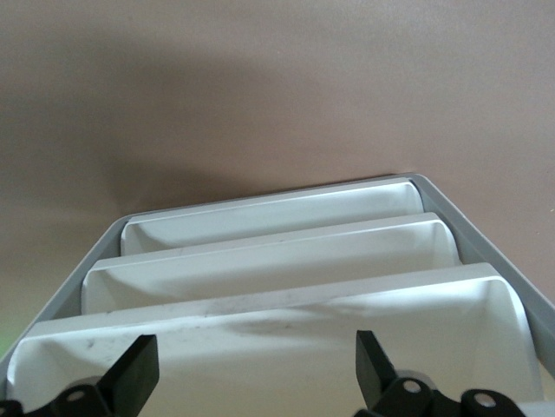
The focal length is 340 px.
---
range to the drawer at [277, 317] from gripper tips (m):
0.014
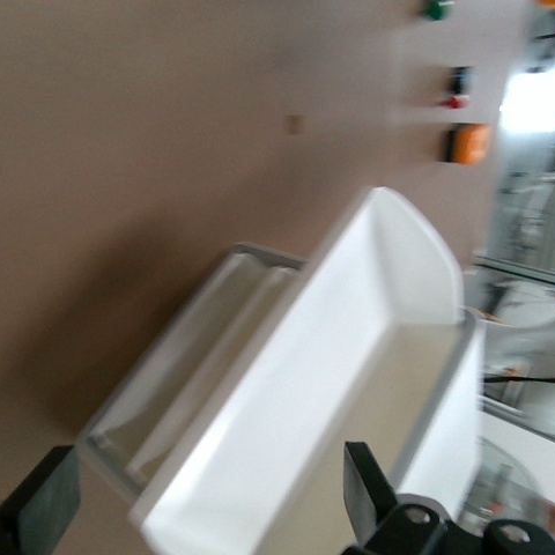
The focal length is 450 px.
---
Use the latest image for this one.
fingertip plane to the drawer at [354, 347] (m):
0.225
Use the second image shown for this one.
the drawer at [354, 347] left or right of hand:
right
